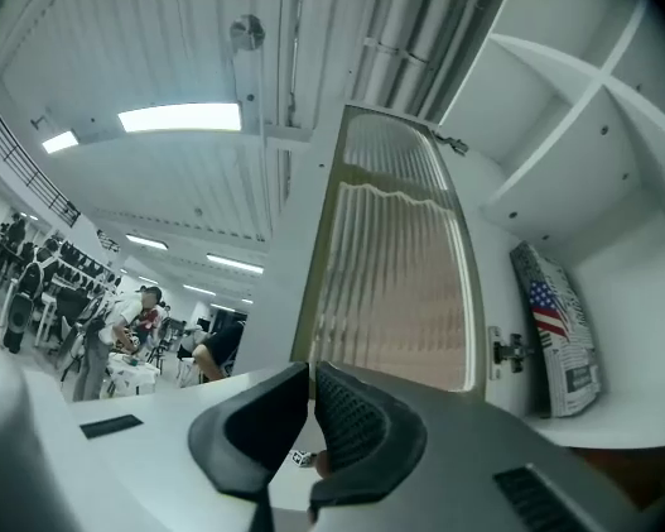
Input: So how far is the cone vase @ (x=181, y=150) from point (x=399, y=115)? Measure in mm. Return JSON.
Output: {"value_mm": null}
